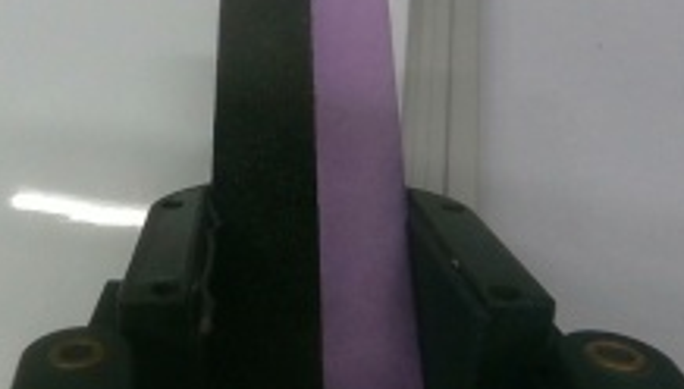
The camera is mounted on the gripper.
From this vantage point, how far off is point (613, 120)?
It's roughly 7.0 inches from the lens.
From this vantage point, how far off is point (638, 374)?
It's roughly 2.8 inches from the lens.
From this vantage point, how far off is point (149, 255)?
It's roughly 3.2 inches from the lens.
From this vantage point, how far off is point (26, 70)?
It's roughly 6.6 inches from the lens.
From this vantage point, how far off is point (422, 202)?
It's roughly 4.0 inches from the lens.
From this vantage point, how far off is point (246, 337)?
It's roughly 3.4 inches from the lens.
